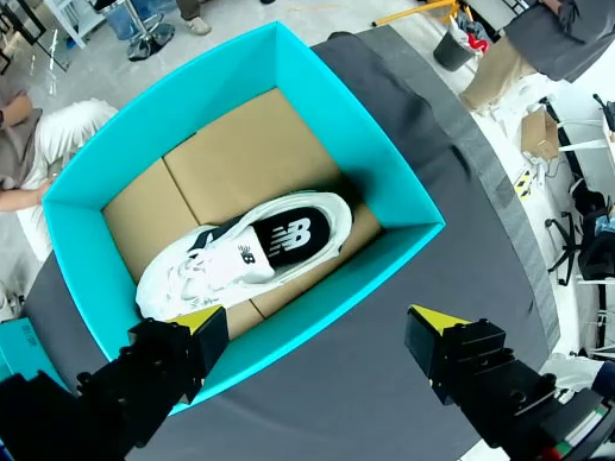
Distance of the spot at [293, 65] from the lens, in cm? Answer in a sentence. As far as I can tell, the spot at [293, 65] is 25.9cm from the camera.
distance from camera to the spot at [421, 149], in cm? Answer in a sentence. The spot at [421, 149] has a depth from the camera of 36.9cm.
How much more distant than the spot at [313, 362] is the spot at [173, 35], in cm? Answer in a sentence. In this image, the spot at [173, 35] is behind the spot at [313, 362] by roughly 77.2cm.
